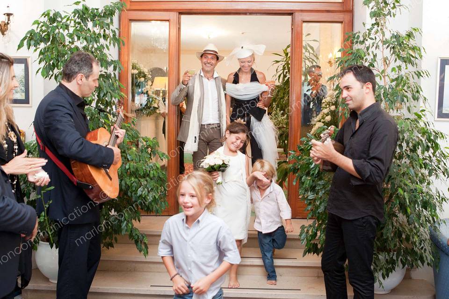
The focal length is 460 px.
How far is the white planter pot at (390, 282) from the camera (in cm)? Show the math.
Edges: (374, 292), (406, 271)
Real size: about 31.2 cm
Size in pixels = sqrt((406 - 374)^2 + (292 - 271)^2) = 38 px
Distance = focal length * real size / size in pixels = 460 * 31.2 / 38 = 377.7 cm
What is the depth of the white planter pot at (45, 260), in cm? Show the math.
Edges: (48, 242), (48, 280)
Real size: about 31.6 cm
Size in pixels = 280 - 242 = 38 px
Distance = focal length * real size / size in pixels = 460 * 31.6 / 38 = 382.5 cm
